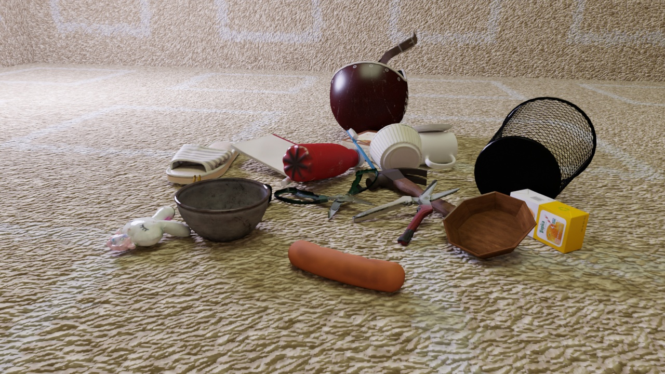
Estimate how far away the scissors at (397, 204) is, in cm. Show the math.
Opposite edges: (353, 220), (459, 188)
True span parallel to the image plane ≈ 18.5 cm
Span in pixels = sqrt((459 - 353)^2 + (220 - 188)^2) = 111 px
Focal length ≈ 480 px
Depth = focal length * true span / span in pixels = 480 * 18.5 / 111 = 80.0 cm
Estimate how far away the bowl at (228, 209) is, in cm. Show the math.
Opposite edges: (173, 198), (271, 198)
True span parallel to the image plane ≈ 15.3 cm
Span in pixels = 271 - 173 = 98 px
Depth = focal length * true span / span in pixels = 480 * 15.3 / 98 = 74.9 cm
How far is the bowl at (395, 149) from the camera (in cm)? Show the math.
Opposite edges: (369, 146), (421, 146)
True span parallel to the image plane ≈ 11.1 cm
Span in pixels = 421 - 369 = 52 px
Depth = focal length * true span / span in pixels = 480 * 11.1 / 52 = 102.5 cm
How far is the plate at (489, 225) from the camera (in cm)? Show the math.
Opposite edges: (443, 224), (535, 224)
True span parallel to the image plane ≈ 13.8 cm
Span in pixels = 535 - 443 = 92 px
Depth = focal length * true span / span in pixels = 480 * 13.8 / 92 = 72.0 cm
